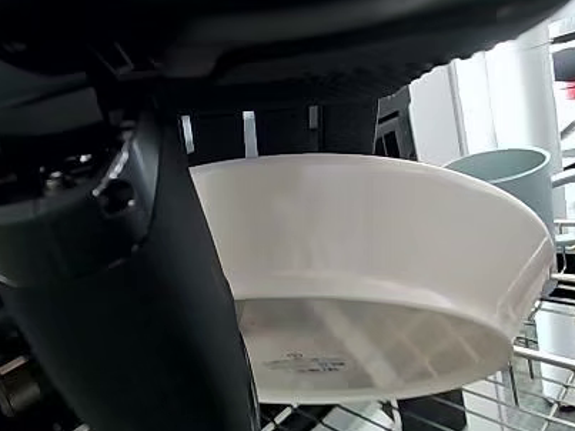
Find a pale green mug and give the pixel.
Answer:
[510, 177]

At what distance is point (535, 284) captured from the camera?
141mm

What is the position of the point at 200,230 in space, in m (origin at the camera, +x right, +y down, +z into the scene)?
(-0.014, 0.002, 0.065)

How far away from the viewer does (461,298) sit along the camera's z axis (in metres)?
0.124

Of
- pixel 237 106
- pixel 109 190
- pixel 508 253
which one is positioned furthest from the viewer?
pixel 508 253

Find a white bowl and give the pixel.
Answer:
(380, 271)

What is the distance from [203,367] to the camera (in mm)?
69

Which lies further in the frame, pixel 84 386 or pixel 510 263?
pixel 510 263

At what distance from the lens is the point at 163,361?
2.54 inches

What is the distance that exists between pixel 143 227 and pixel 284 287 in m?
0.059

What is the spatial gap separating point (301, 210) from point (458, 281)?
0.049m

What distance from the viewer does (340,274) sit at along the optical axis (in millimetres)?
111

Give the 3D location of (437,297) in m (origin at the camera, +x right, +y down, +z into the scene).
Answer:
(0.039, 0.022, 0.121)

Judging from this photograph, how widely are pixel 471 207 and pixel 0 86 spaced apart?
11.2 cm

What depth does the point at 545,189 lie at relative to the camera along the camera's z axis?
32.3cm

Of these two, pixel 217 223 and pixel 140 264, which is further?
pixel 217 223

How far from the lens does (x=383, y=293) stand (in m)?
0.114

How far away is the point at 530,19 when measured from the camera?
5.7 centimetres

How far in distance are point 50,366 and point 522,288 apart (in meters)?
0.128
